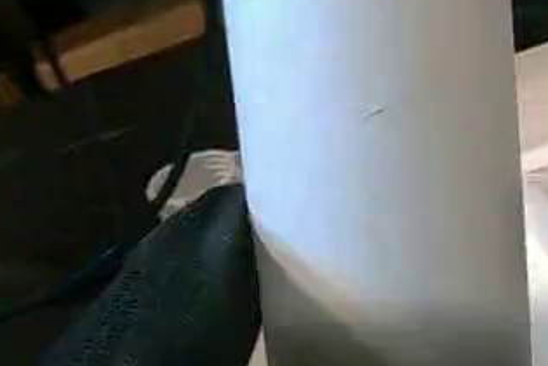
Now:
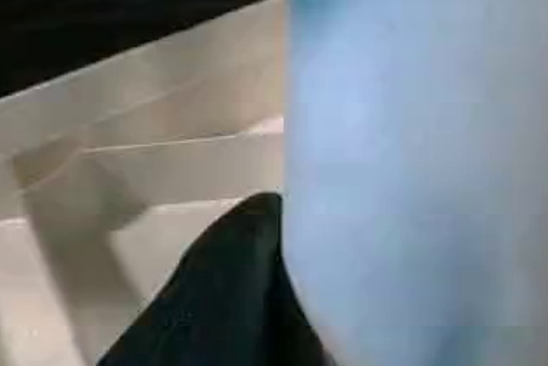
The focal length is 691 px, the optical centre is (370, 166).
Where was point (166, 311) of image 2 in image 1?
on the gripper
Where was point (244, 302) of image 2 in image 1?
on the gripper
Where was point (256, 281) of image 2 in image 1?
on the gripper
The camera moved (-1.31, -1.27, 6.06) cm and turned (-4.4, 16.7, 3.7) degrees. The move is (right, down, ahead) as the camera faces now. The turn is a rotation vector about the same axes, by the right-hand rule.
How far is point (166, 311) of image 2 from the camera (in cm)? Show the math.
Same point in image 1: it moves with the camera, so can't triangulate
Depth ≈ 7.3 cm
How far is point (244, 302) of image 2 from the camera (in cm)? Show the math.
Same point in image 1: it moves with the camera, so can't triangulate
Depth ≈ 7.5 cm
